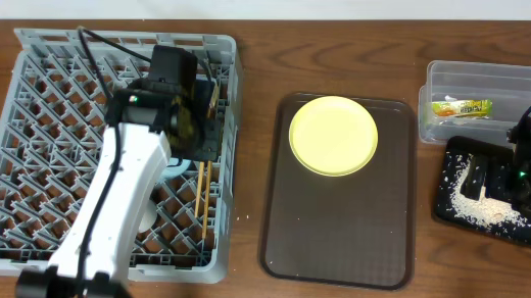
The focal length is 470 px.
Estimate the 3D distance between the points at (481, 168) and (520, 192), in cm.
7.0
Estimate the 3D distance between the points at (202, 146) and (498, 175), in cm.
43.5
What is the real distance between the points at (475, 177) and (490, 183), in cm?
2.7
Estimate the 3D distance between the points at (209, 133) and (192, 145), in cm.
4.9
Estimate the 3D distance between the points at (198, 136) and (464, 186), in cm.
42.9
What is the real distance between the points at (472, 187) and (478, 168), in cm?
2.9
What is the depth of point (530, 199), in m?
0.637
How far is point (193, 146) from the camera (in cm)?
66.8
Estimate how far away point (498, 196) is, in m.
0.666
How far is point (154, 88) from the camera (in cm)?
58.4
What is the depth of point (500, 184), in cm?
67.1
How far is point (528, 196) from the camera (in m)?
0.634
